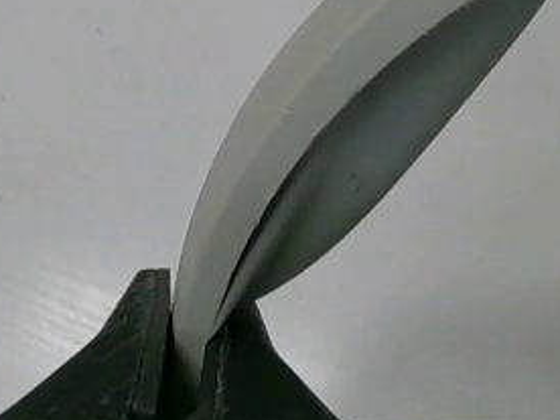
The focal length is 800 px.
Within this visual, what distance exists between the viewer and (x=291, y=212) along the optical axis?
0.111 m

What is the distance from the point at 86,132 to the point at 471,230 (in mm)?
199

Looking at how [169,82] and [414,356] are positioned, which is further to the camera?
[169,82]

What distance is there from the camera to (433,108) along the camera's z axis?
0.366 feet

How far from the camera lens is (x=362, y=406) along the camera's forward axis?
0.353 m

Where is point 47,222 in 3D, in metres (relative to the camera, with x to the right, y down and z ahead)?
(-0.118, 0.006, 0.397)

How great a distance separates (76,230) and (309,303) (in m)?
0.122

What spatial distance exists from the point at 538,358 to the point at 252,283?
27.1 cm

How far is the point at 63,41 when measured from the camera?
43.1 centimetres

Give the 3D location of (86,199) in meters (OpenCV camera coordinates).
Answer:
(-0.098, -0.005, 0.399)

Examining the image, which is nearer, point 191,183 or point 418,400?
point 418,400

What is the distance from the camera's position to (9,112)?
0.420 metres

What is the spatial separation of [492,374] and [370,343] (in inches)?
2.11

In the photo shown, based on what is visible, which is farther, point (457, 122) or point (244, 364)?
point (457, 122)

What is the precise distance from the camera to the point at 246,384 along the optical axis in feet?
0.297

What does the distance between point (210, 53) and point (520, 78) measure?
15.6 cm

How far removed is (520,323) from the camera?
0.358m

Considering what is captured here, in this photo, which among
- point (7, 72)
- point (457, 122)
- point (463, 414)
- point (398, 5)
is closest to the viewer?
point (398, 5)

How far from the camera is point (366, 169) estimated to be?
0.114 m

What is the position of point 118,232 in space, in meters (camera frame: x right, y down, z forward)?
(-0.080, 0.011, 0.391)

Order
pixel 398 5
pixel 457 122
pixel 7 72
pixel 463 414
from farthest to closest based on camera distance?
pixel 7 72 > pixel 457 122 > pixel 463 414 > pixel 398 5

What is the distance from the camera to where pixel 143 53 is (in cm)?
42.3

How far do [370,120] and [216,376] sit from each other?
0.041 meters
